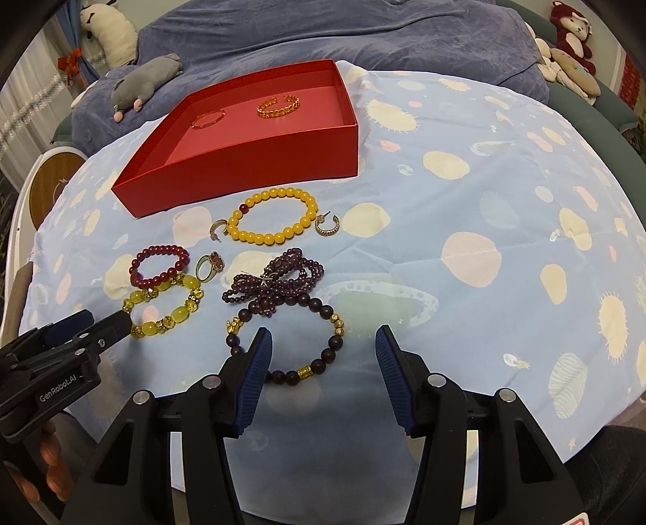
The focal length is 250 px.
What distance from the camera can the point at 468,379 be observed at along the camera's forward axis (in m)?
0.114

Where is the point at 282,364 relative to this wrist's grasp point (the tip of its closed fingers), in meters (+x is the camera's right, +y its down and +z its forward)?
(-0.025, 0.016, 0.004)

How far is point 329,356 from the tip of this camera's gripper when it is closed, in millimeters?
9

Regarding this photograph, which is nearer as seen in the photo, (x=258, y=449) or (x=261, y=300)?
(x=258, y=449)

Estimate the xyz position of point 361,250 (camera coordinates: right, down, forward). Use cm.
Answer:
(2.5, -1.4, 16.3)

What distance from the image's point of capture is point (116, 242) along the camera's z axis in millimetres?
205

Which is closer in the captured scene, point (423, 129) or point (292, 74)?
point (423, 129)

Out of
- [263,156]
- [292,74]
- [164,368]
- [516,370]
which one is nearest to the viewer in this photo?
[516,370]

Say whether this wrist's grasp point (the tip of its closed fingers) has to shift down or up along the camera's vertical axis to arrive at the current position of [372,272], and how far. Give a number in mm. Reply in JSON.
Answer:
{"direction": "up", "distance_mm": 36}

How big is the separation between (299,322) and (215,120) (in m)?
0.328

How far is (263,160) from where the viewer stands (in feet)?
0.579

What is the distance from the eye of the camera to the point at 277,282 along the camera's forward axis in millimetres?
152

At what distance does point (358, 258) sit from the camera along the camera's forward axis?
16.0 centimetres

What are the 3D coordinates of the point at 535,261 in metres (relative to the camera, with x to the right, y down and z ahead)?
(0.162, -0.007, 0.141)

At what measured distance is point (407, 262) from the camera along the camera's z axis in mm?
154

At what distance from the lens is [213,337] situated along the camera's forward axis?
0.477 ft

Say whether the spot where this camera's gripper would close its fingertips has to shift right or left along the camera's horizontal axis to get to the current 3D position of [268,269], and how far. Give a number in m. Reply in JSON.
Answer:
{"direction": "left", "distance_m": 0.036}

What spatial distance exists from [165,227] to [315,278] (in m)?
0.160

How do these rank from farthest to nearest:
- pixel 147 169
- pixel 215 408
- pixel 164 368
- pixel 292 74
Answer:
1. pixel 292 74
2. pixel 147 169
3. pixel 164 368
4. pixel 215 408

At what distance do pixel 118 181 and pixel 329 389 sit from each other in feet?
0.892

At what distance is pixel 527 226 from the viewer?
15.7 centimetres

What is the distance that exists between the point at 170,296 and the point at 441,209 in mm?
218

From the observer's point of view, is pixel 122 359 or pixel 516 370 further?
pixel 122 359

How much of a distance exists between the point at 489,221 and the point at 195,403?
21.4 cm

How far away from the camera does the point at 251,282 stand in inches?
5.99

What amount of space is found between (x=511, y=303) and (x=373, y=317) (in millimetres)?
96

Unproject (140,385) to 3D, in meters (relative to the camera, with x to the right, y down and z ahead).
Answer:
(-0.133, 0.082, 0.131)
